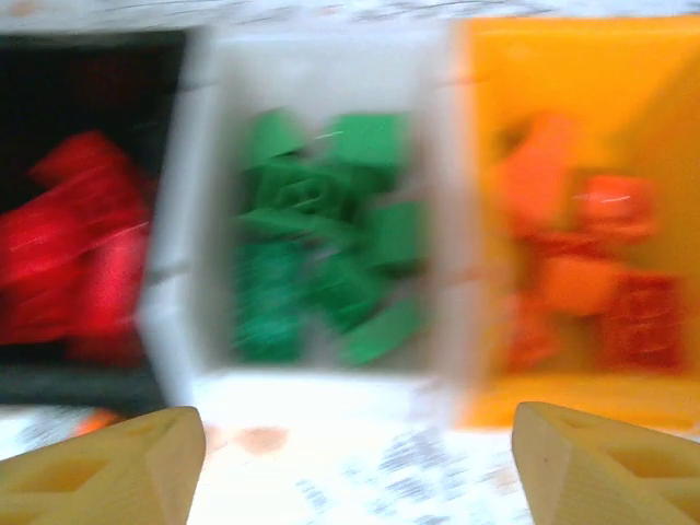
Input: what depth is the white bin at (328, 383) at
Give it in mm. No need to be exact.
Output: 180
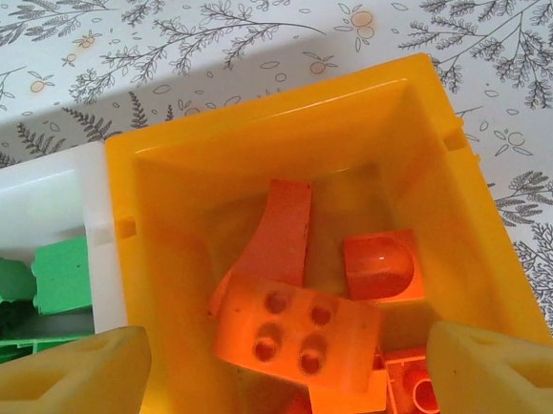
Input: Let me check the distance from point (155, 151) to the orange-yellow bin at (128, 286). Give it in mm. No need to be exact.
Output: 46
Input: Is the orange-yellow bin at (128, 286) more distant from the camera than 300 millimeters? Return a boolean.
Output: False
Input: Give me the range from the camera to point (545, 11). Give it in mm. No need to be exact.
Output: 212
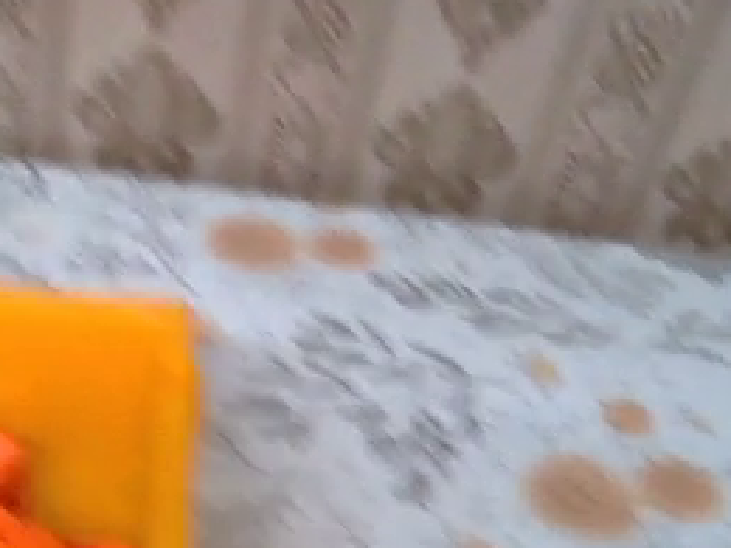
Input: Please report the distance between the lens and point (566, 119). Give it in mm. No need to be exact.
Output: 537
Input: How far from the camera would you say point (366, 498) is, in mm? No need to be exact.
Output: 384
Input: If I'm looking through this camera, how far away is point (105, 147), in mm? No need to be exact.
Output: 525
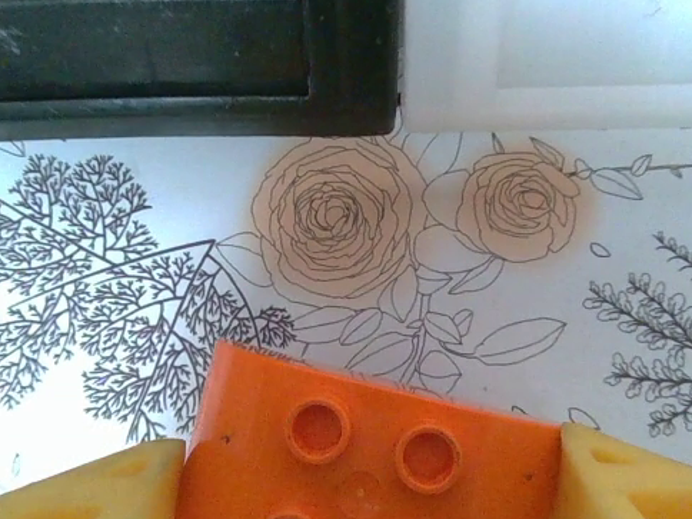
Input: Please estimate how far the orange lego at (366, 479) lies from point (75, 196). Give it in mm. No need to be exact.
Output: 98
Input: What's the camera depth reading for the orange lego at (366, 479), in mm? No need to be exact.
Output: 80
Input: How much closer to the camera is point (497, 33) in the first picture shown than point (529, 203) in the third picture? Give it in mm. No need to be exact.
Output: 374
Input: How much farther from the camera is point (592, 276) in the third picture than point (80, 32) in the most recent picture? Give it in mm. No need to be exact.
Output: 430
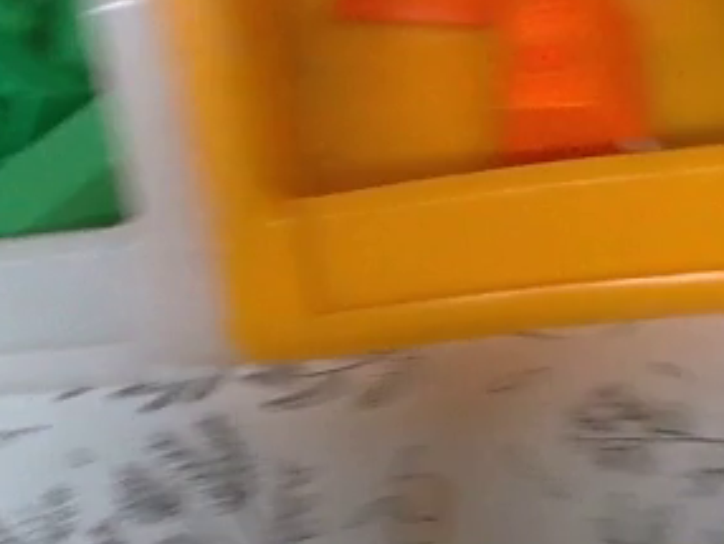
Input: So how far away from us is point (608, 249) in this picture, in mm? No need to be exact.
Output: 164
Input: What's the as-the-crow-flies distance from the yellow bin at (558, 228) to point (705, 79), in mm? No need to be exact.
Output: 79
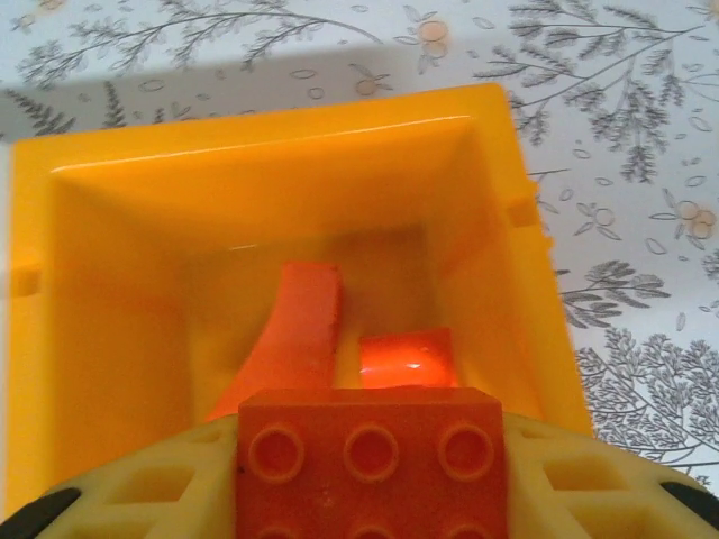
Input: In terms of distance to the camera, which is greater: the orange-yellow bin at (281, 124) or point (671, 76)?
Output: point (671, 76)
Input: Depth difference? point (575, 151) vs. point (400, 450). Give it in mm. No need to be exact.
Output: 121
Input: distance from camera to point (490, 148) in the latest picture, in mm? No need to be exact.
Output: 106
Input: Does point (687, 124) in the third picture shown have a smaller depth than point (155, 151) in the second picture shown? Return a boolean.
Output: False
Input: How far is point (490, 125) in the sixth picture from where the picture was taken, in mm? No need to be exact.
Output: 107
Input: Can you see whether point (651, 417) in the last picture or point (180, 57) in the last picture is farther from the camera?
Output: point (180, 57) in the last picture
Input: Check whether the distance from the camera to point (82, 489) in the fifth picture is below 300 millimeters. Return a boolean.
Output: True
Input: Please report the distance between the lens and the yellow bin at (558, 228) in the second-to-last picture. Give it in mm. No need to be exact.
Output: 163
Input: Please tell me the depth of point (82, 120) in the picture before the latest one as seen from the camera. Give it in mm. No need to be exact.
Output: 190
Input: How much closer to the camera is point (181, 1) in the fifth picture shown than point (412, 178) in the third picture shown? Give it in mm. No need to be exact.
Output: 402
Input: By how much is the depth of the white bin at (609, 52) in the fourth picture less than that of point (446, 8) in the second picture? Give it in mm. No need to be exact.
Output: 129
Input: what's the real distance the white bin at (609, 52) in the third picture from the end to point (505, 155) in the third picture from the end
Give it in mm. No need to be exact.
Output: 39
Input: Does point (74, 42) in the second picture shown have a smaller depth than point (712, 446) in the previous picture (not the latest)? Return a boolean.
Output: False
